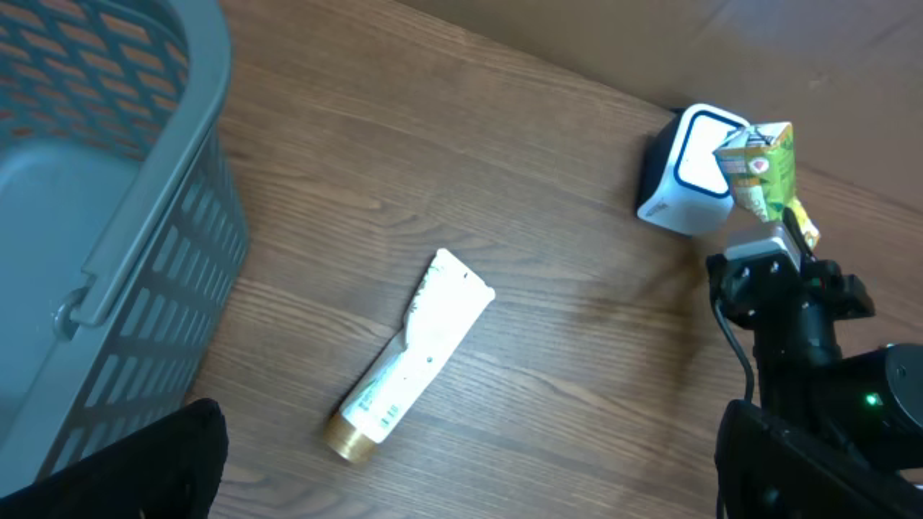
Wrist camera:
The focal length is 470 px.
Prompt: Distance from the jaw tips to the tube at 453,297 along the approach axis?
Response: Ignoring sideways offset, the tube at 453,297 is ahead of the fingertips along the approach axis by 330mm.

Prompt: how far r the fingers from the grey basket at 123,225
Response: Straight-line range from the fingertips to the grey basket: 180mm.

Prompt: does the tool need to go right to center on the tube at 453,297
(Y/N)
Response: N.

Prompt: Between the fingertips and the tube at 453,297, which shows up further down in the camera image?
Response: In the camera image, the fingertips appear further down.

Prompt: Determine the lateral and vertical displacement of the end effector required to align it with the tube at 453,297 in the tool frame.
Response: Aligning the claw with the tube at 453,297 in the gripper's frame takes 11mm left and 164mm down.

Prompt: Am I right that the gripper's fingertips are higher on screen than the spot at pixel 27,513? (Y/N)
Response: Y.

